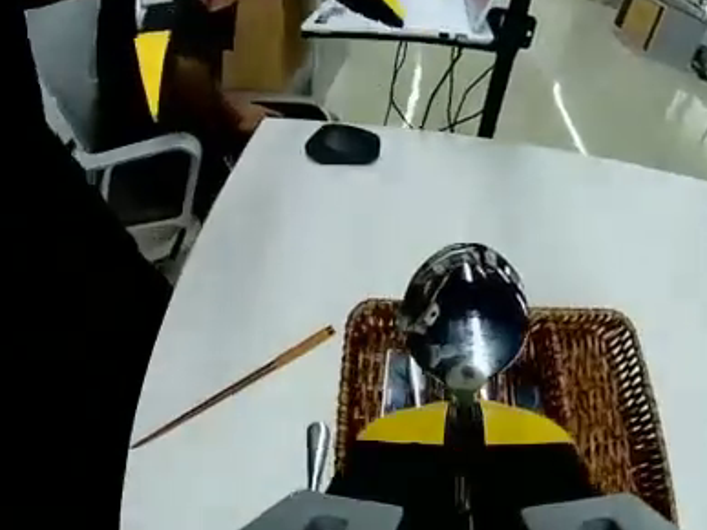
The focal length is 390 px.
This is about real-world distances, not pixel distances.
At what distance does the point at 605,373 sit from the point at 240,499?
34.1 cm

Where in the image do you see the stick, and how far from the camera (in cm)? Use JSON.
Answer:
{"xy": [236, 390], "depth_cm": 31.8}

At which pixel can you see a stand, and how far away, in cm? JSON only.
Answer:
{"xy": [514, 31], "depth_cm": 53.6}

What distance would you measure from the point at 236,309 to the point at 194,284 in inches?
2.41

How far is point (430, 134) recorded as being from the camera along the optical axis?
53.8 centimetres

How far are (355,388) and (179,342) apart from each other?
0.177 meters

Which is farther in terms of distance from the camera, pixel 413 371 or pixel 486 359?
pixel 413 371

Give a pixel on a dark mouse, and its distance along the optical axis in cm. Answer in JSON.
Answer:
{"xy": [342, 145], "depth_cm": 48.4}

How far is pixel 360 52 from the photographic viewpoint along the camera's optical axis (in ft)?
8.158

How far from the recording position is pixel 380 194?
0.461 metres

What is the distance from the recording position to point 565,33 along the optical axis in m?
3.181

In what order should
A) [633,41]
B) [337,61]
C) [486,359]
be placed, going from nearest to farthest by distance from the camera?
[486,359] < [337,61] < [633,41]

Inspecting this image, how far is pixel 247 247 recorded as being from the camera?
1.356ft

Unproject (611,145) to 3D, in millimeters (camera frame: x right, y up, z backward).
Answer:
(1572, 744, -1919)

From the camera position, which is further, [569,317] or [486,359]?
[569,317]

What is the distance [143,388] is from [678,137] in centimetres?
335.4

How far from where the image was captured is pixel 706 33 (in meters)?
2.656

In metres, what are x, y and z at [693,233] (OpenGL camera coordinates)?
(0.499, 0.038, -0.409)

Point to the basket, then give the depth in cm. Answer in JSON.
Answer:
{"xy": [629, 390], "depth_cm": 26.7}

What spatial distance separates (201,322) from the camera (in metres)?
0.358

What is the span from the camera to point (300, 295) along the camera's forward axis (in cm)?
37.6
